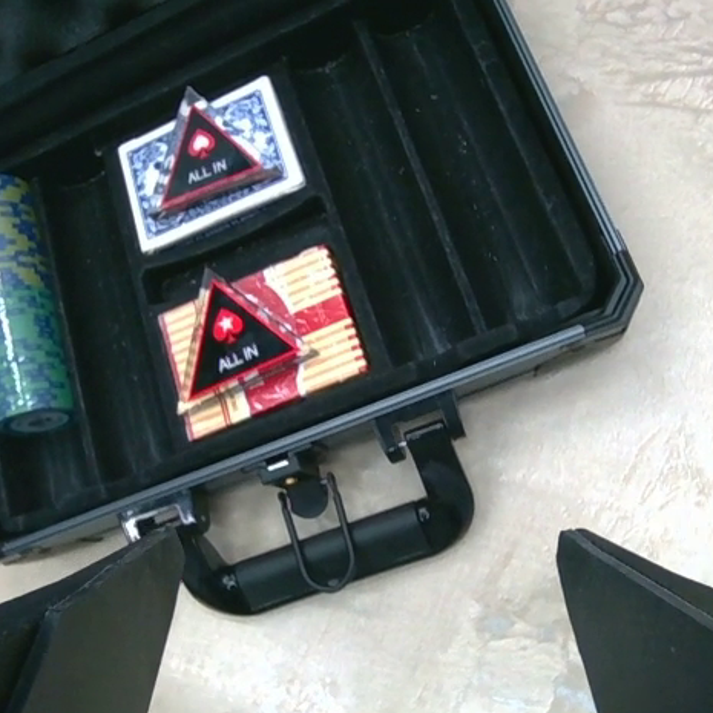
<question>How far across, left or right, is the handle at <414, 529> from the jaws? Give it in millimetres. Just the number. Use signs: + is left.</question>
<answer>-18</answer>
<question>would 300 mm of forward travel leave the gripper short of the case at <446, 200></question>
<answer>No</answer>
<question>Does the hand's line of travel pass the case at <446, 200> at a distance of 30 mm or less?</question>
<answer>No</answer>
<question>Estimate the distance between the camera and the handle at <414, 529>. Give it in millimetres. Just the number.</question>
<answer>285</answer>
